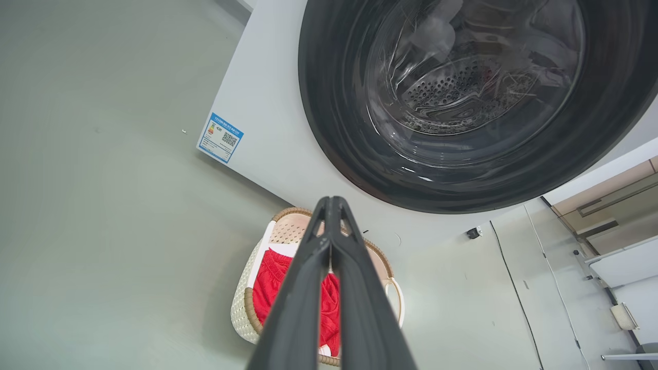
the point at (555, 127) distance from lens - 38.0 centimetres
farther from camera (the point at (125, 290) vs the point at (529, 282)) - the point at (529, 282)
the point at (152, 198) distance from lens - 47.7 centimetres
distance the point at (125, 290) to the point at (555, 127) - 71.9 centimetres
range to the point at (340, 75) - 37.2 centimetres
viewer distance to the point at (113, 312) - 35.2 centimetres
